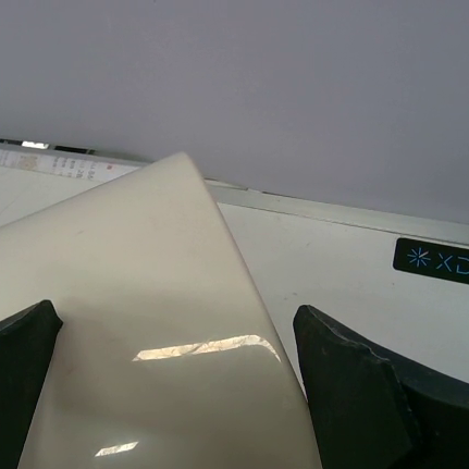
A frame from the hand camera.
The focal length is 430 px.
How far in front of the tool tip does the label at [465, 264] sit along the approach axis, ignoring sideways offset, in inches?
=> about 6.4 in
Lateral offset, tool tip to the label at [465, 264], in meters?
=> 0.250 m to the right
